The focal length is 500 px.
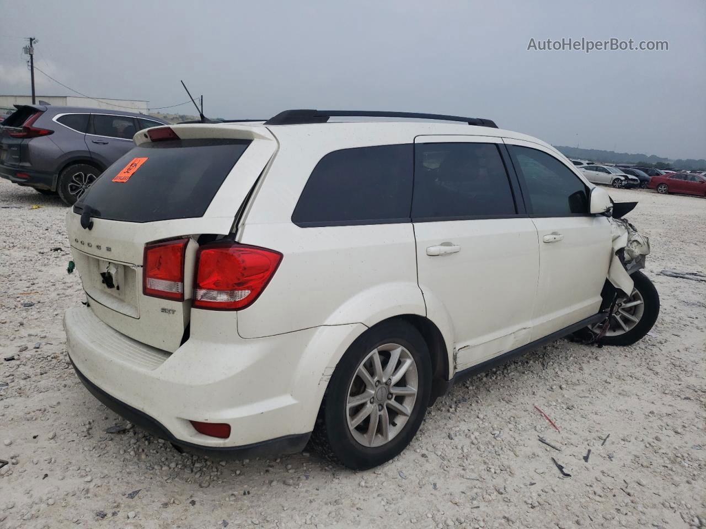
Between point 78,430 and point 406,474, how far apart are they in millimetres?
1757

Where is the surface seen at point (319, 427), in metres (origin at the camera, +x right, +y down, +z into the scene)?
(-0.15, 0.73, 2.26)

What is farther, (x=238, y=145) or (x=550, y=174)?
(x=550, y=174)

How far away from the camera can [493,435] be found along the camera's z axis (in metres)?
2.91

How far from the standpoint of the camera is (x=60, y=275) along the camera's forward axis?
17.6 feet

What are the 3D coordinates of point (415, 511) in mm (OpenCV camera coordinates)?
(278, 1108, 2256)

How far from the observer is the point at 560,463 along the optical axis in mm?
2670

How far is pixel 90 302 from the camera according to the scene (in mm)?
2621

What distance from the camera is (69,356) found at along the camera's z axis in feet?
8.41

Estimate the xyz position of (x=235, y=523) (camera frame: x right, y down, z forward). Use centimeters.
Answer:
(-49, 110, 213)

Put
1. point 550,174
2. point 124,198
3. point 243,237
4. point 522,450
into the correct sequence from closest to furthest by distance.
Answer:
point 243,237 → point 124,198 → point 522,450 → point 550,174

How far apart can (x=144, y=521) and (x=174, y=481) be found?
28 cm

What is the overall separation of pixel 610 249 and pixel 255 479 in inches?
122

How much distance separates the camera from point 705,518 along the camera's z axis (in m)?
2.30

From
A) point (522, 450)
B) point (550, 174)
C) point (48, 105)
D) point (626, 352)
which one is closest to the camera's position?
point (522, 450)

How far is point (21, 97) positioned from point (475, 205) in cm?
7395

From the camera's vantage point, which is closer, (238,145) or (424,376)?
(238,145)

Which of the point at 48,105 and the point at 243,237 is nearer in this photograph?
the point at 243,237

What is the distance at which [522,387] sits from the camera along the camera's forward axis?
354 centimetres

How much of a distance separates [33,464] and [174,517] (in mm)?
824

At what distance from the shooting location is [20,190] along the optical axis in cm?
1136

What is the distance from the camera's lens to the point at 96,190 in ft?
8.47

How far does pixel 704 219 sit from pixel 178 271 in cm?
1764
